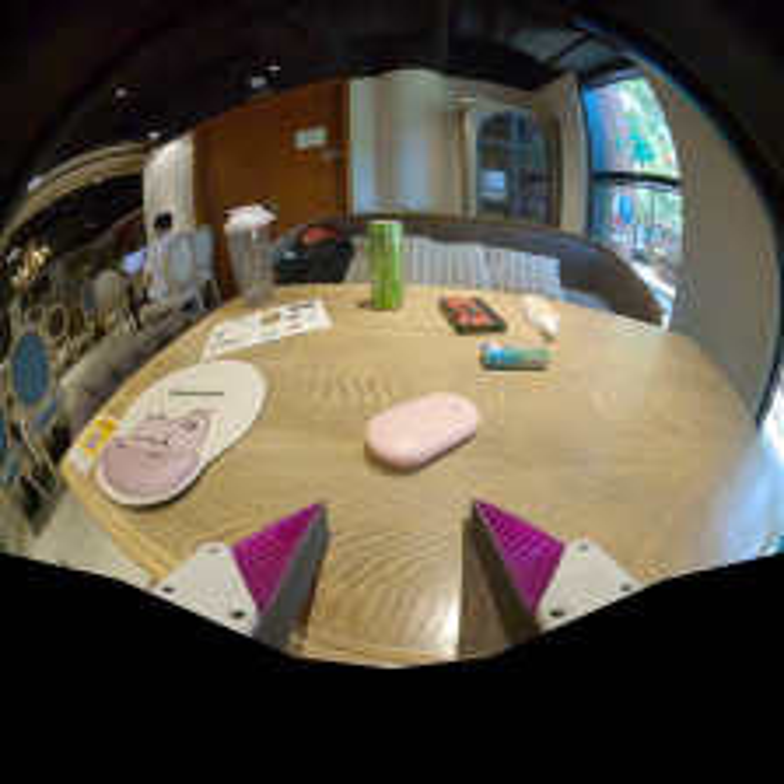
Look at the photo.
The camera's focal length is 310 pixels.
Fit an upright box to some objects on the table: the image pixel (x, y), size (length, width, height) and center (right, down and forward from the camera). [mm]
1. pink computer mouse: [425, 428], [98, 54, 21], [28, 34, 259] mm

